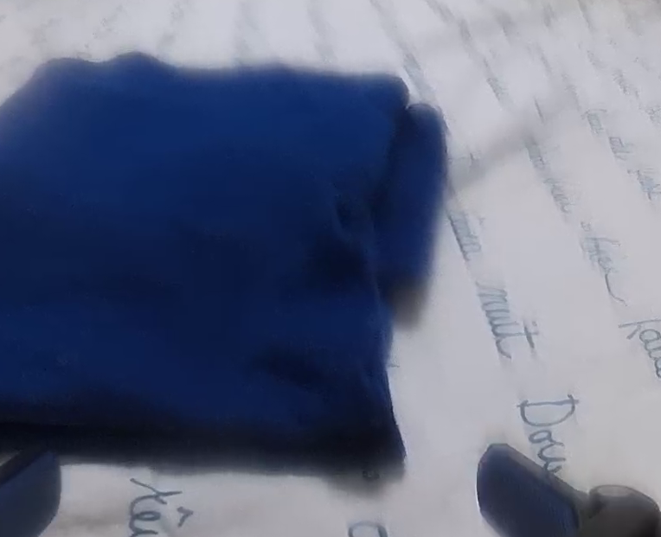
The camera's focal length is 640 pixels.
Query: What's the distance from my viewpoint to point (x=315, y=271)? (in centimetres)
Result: Roughly 22.9 centimetres from the viewpoint.
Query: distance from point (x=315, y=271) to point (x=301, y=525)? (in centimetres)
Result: Close to 8.9 centimetres.
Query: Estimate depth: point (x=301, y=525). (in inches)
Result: Around 7.1 inches.
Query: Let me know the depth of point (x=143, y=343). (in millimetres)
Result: It's 211 millimetres away.
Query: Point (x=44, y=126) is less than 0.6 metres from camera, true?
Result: Yes
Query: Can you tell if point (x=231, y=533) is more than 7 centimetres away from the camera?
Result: Yes
